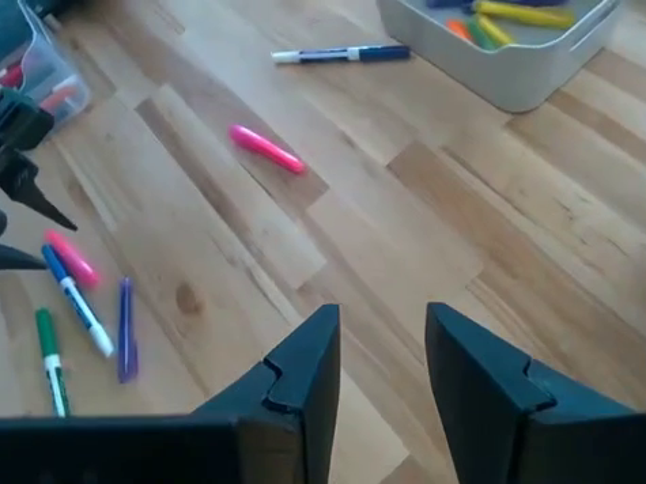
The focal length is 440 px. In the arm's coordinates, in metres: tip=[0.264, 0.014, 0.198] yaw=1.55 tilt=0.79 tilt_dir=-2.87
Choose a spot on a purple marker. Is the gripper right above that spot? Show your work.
Purple marker: pixel (127, 359)
Spot straight below the gripper: (447, 385)
Offset right in the picture ≈ -0.249 m
Offset up in the picture ≈ 0.022 m
Picture right, in the arm's axes = (cos(yaw), sin(yaw)) = (cos(1.55), sin(1.55)) = (0.021, 1.000)
Picture up, in the arm's axes = (-sin(yaw), cos(yaw)) = (-1.000, 0.021)
Move = offset right × picture right + offset up × picture up = -0.249 × (0.021, 1.000) + 0.022 × (-1.000, 0.021) = (-0.027, -0.249) m
Goal = tip + move = (0.264, 0.014) + (-0.027, -0.249) = (0.237, -0.235) m
Distance to move = √((-0.027)² + (-0.249)²) = 0.250 m
Lined up (within 0.02 m)? 0.250 ≥ 0.02, so no
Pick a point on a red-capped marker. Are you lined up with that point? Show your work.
Red-capped marker: pixel (250, 142)
Spot straight below the gripper: (447, 385)
Offset right in the picture ≈ -0.156 m
Offset up in the picture ≈ 0.214 m
Picture right, in the arm's axes = (cos(yaw), sin(yaw)) = (cos(1.55), sin(1.55)) = (0.021, 1.000)
Picture up, in the arm's axes = (-sin(yaw), cos(yaw)) = (-1.000, 0.021)
Move = offset right × picture right + offset up × picture up = -0.156 × (0.021, 1.000) + 0.214 × (-1.000, 0.021) = (-0.217, -0.152) m
Goal = tip + move = (0.264, 0.014) + (-0.217, -0.152) = (0.047, -0.138) m
Distance to move = √((-0.217)² + (-0.152)²) = 0.265 m
Lined up (within 0.02 m)? 0.265 ≥ 0.02, so no
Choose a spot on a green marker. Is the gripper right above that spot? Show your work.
Green marker: pixel (42, 314)
Spot straight below the gripper: (447, 385)
Offset right in the picture ≈ -0.342 m
Offset up in the picture ≈ 0.063 m
Picture right, in the arm's axes = (cos(yaw), sin(yaw)) = (cos(1.55), sin(1.55)) = (0.021, 1.000)
Picture up, in the arm's axes = (-sin(yaw), cos(yaw)) = (-1.000, 0.021)
Move = offset right × picture right + offset up × picture up = -0.342 × (0.021, 1.000) + 0.063 × (-1.000, 0.021) = (-0.070, -0.341) m
Goal = tip + move = (0.264, 0.014) + (-0.070, -0.341) = (0.194, -0.327) m
Distance to move = √((-0.070)² + (-0.341)²) = 0.348 m
Lined up (within 0.02 m)? 0.348 ≥ 0.02, so no
